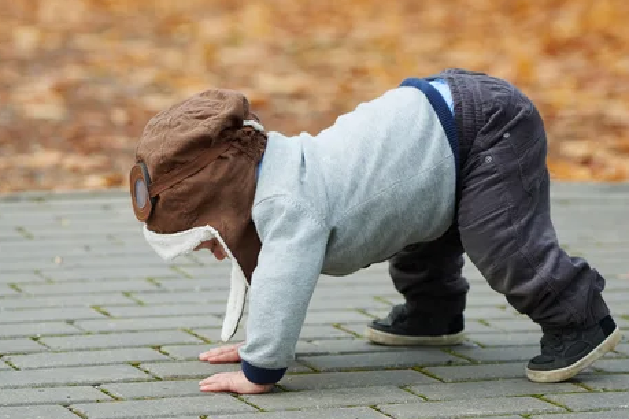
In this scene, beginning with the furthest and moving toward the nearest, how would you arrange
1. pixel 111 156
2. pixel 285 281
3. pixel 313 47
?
pixel 313 47
pixel 111 156
pixel 285 281

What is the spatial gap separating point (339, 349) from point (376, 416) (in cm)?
126

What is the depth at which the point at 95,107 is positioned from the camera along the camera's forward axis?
49.7ft

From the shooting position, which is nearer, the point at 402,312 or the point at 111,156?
the point at 402,312

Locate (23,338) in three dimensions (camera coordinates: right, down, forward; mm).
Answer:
(-870, 388, 7438)

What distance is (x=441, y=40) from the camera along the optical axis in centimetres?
2093

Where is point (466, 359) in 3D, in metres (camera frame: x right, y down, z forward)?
(0.45, 0.45, 7.38)

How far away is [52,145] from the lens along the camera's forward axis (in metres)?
13.2

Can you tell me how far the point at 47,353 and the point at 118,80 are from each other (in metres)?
9.70

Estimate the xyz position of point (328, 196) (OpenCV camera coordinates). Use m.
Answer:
(0.04, -0.03, 6.56)

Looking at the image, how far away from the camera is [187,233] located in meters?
6.55

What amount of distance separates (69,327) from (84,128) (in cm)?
643

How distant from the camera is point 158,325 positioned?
25.7ft

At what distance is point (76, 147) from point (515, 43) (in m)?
8.15

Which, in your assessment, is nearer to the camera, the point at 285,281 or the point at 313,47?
the point at 285,281

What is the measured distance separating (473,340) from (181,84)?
8.84m

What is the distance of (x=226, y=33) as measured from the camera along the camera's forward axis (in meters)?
20.9

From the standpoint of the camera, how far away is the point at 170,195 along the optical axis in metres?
6.44

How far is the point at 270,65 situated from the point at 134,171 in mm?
11831

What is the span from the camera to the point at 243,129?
21.5 feet

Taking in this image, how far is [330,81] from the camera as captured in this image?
17.2 meters

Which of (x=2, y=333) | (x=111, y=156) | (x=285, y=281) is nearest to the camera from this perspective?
(x=285, y=281)
